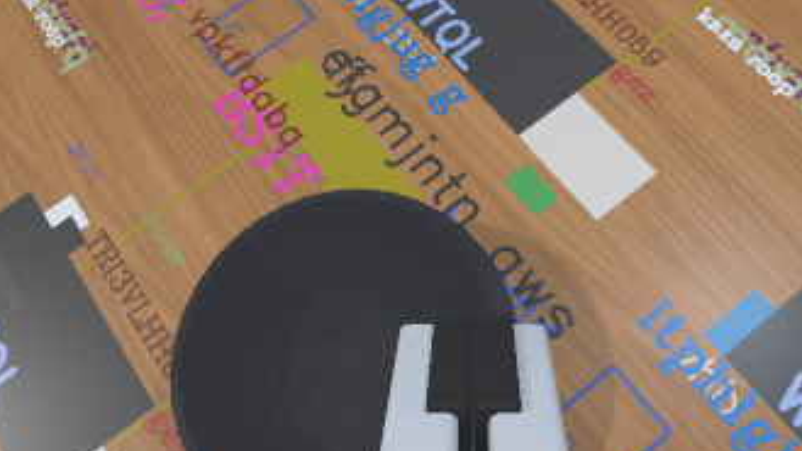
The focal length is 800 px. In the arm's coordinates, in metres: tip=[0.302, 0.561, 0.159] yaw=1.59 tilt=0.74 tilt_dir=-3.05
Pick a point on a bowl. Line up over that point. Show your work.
Bowl: at (315, 337)
Going straight down, the gripper lands at: (494, 427)
Offset right in the image: about -0.066 m
Offset up in the image: about 0.035 m
Image right, in the arm's axes = (cos(yaw), sin(yaw)) = (cos(1.59), sin(1.59)) = (-0.019, 1.000)
Image up, in the arm's axes = (-sin(yaw), cos(yaw)) = (-1.000, -0.019)
Move = offset right * image right + offset up * image up = -0.066 * (-0.019, 1.000) + 0.035 * (-1.000, -0.019) = (-0.034, -0.067) m
Goal = tip + move = (0.302, 0.561) + (-0.034, -0.067) = (0.268, 0.494) m
Length of the move = sqrt((-0.034)^2 + (-0.067)^2) = 0.075 m
Lined up before moving (within 0.02 m)? 0.075 >= 0.02, so no
